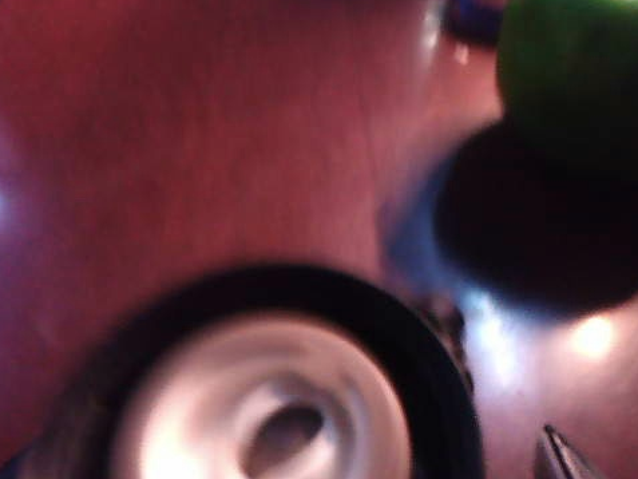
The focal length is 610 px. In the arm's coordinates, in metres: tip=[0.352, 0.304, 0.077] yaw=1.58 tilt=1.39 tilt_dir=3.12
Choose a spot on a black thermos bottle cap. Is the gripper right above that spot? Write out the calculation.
Black thermos bottle cap: at (261, 418)
Going straight down, the gripper lands at: (303, 436)
Error right in the image ≈ -0.007 m
Error up in the image ≈ 0.000 m
Image right, in the arm's axes = (cos(yaw), sin(yaw)) = (cos(1.58), sin(1.58)) = (-0.009, 1.000)
Image up, in the arm's axes = (-sin(yaw), cos(yaw)) = (-1.000, -0.009)
Move = error right × image right + error up × image up = -0.007 × (-0.009, 1.000) + 0.000 × (-1.000, -0.009) = (0.000, -0.007) m
Goal = tip + move = (0.352, 0.304) + (0.000, -0.007) = (0.352, 0.297) m
Length of the move = √(0.000² + (-0.007)²) = 0.007 m
Lined up (within 0.02 m)? 0.007 < 0.02, so yes
